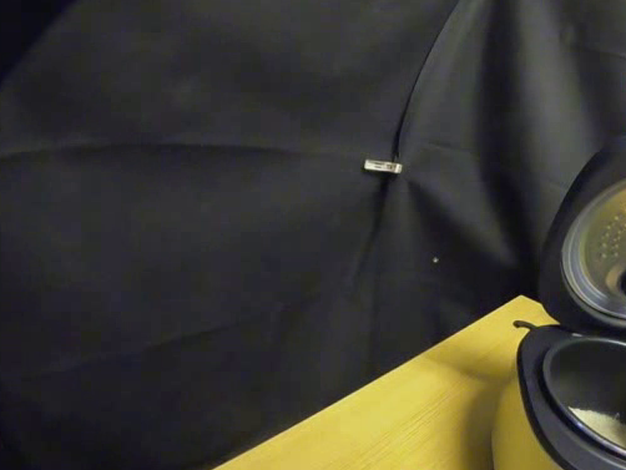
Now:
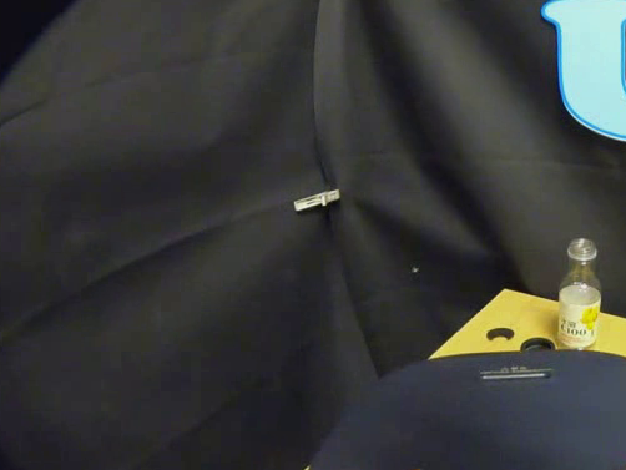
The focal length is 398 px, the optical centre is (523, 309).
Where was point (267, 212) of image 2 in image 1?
[339, 158]
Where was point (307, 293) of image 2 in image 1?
[334, 247]
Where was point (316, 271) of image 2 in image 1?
[350, 230]
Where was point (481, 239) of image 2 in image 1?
[513, 249]
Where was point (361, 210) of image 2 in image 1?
[411, 190]
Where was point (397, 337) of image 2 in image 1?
[393, 317]
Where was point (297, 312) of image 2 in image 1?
[318, 261]
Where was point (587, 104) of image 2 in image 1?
out of view
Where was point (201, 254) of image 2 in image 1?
[268, 170]
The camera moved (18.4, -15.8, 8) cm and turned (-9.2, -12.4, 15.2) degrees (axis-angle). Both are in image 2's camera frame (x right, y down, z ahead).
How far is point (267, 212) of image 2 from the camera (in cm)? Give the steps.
In image 1: (339, 158)
Lens distortion: too large to triangulate
Depth ≈ 65.0 cm
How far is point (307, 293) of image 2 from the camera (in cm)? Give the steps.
In image 1: (334, 247)
Lens distortion: too large to triangulate
Depth ≈ 77.9 cm
